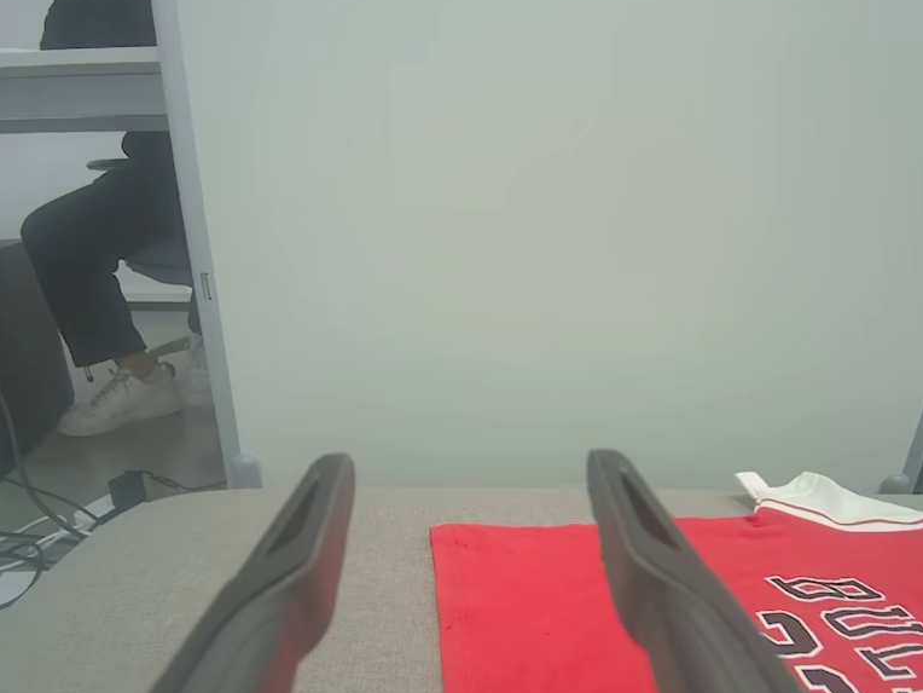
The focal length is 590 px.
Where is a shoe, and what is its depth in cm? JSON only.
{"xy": [195, 400], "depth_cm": 180.5}
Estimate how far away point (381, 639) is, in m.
0.351
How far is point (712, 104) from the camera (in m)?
0.665
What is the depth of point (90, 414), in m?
1.583
